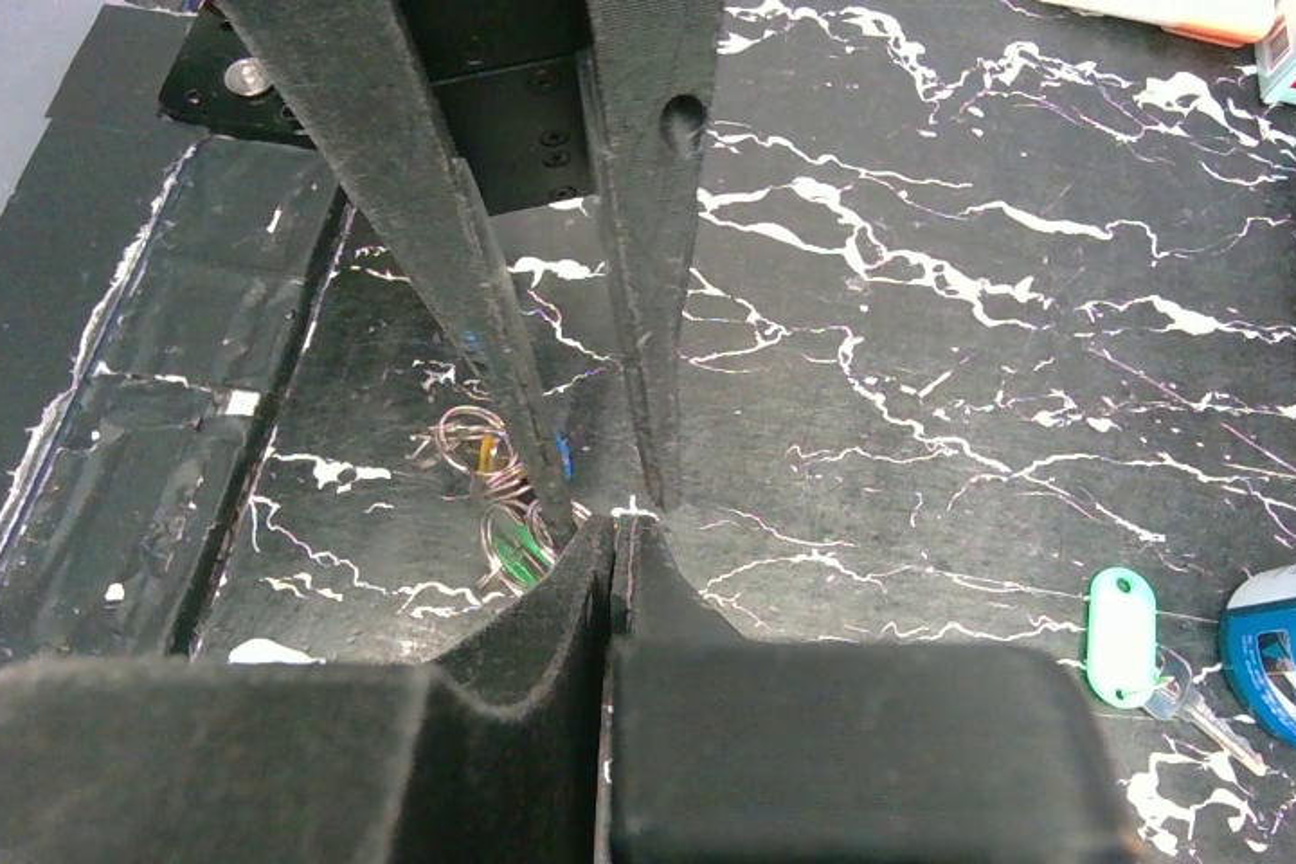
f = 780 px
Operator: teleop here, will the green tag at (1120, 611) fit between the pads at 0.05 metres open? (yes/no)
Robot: yes
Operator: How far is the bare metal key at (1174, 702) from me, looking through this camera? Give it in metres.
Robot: about 0.264 metres
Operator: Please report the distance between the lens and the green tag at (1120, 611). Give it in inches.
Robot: about 10.7 inches
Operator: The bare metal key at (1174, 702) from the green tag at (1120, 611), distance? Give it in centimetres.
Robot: about 3.4 centimetres
